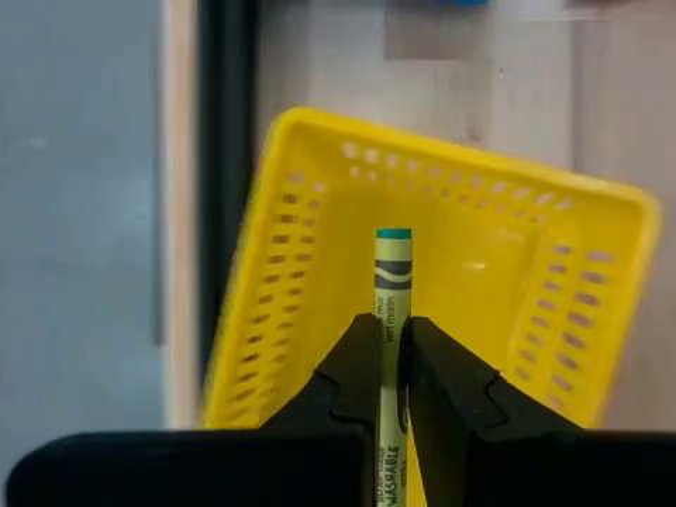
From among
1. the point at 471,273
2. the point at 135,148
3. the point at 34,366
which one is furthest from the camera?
the point at 34,366

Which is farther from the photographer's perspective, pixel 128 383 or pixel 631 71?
pixel 128 383

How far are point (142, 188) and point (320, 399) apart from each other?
1.11 m

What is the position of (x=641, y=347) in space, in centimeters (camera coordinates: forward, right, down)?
(17.8, 12.2, 3.8)

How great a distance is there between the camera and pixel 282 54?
19.1 cm

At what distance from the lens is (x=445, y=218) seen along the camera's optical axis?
0.591ft

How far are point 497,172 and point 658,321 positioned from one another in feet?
0.35

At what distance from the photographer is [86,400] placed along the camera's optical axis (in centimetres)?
113.0

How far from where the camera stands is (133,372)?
1.11 meters

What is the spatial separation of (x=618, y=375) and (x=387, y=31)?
168 mm

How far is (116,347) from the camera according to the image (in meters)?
1.11

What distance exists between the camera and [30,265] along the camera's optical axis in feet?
3.71

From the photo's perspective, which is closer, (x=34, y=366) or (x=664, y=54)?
(x=664, y=54)

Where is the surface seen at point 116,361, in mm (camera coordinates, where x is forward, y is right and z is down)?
(1112, -536, 261)

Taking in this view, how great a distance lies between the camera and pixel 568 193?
0.425ft

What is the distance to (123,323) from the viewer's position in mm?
1103

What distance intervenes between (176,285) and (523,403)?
16.4 cm

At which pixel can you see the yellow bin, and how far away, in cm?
(533, 324), 17.2 cm

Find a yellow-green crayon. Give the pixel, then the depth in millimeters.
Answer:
(392, 276), 99 millimeters
